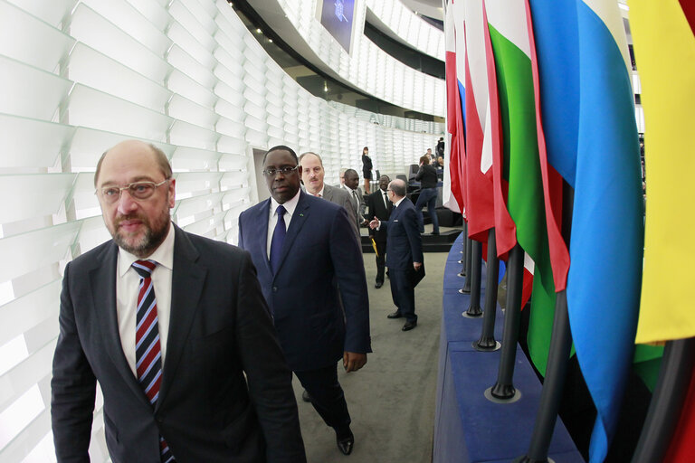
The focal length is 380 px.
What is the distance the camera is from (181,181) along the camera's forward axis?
2760 mm

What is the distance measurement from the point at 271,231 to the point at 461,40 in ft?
5.59

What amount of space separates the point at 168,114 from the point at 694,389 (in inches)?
116

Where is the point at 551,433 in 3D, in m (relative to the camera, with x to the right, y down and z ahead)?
(0.61, 0.61, 1.13)

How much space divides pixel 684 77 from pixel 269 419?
1578 mm

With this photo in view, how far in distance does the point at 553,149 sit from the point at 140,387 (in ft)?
5.10

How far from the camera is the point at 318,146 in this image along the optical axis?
337 inches

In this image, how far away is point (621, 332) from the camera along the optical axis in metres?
0.89

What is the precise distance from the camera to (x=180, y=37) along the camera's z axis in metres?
2.85

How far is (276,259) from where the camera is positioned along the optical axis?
247cm

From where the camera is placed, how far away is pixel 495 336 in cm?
214

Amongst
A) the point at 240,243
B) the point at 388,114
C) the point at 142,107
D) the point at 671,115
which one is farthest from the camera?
the point at 388,114

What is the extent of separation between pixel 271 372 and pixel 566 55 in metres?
1.48

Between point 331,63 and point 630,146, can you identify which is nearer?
point 630,146

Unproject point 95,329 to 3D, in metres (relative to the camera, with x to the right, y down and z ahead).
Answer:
(-0.89, 0.35, 1.33)

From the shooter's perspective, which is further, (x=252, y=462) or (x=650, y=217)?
(x=252, y=462)

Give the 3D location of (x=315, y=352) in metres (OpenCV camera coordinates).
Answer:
(-0.21, 0.79, 2.46)

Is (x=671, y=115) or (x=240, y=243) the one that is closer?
(x=671, y=115)

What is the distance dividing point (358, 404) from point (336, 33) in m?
10.7

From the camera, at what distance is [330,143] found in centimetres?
995

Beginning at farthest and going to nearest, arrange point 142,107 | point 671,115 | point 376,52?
point 376,52, point 142,107, point 671,115

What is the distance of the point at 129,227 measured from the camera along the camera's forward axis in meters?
1.30

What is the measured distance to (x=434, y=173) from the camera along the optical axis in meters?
10.4
